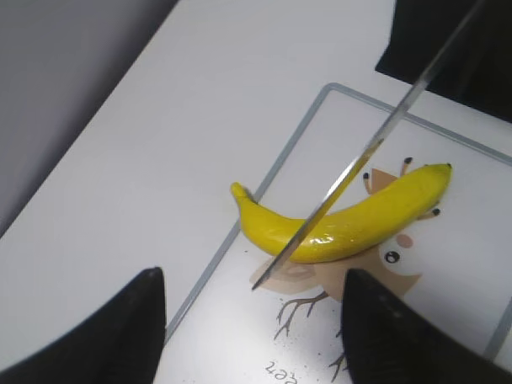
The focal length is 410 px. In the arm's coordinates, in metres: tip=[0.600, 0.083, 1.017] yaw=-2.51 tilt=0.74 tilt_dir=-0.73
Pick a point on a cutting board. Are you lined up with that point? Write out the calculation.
Cutting board: at (232, 353)
Going straight down, the gripper lands at: (303, 331)
Error right in the image ≈ -0.060 m
Error up in the image ≈ -0.017 m
Image right, in the arm's axes = (cos(yaw), sin(yaw)) = (cos(-2.51), sin(-2.51)) = (-0.807, -0.590)
Image up, in the arm's axes = (-sin(yaw), cos(yaw)) = (0.590, -0.807)
Move = error right · image right + error up · image up = -0.060 · (-0.807, -0.590) + (-0.017) · (0.590, -0.807) = (0.038, 0.049) m
New position = tip + move = (0.600, 0.083) + (0.038, 0.049) = (0.638, 0.132) m
Distance to move = √(0.038² + 0.049²) = 0.062 m
Lined up (within 0.02 m)? 0.062 ≥ 0.02, so no
